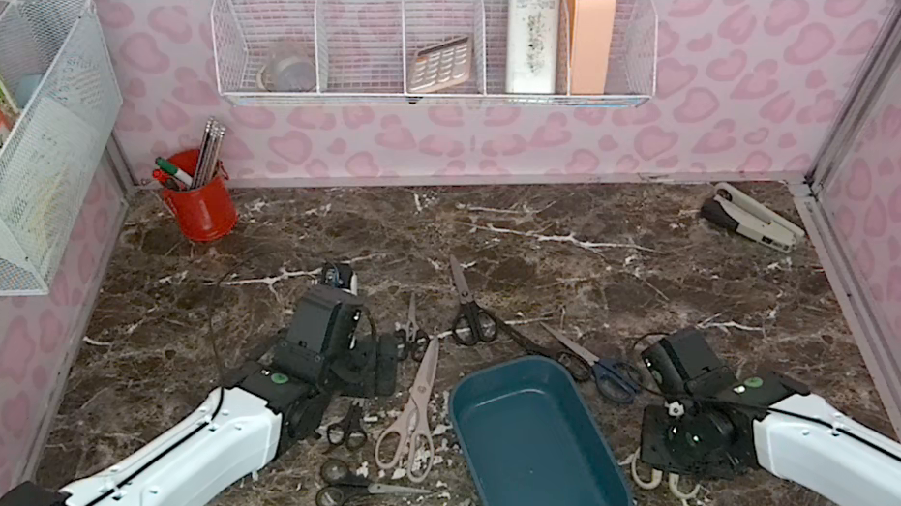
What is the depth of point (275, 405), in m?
0.610
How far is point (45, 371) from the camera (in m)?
1.043
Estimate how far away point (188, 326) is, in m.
1.059
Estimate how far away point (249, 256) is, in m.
1.145
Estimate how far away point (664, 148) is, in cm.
123.4
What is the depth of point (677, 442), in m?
0.758
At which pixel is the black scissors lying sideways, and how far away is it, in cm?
(331, 495), 89.1 cm
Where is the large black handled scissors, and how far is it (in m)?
(473, 324), 1.047 m
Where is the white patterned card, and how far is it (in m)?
(532, 16), 0.935 m
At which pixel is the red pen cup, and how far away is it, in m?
(206, 210), 1.134 m
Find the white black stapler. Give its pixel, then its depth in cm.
(751, 218), 115.0 cm
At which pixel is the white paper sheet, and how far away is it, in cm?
(57, 157), 88.7 cm
